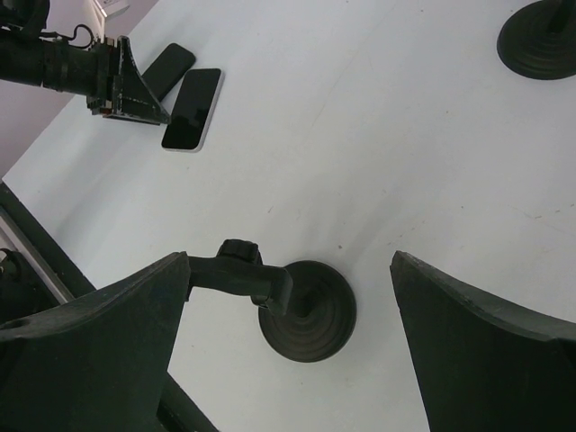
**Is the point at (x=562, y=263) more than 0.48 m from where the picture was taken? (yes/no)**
No

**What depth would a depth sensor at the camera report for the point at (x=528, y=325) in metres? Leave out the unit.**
0.071

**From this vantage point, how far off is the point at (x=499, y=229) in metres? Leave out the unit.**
0.377

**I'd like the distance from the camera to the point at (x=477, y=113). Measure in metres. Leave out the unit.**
0.426

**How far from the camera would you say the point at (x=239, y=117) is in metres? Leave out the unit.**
0.526

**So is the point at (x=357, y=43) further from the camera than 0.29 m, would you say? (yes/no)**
Yes

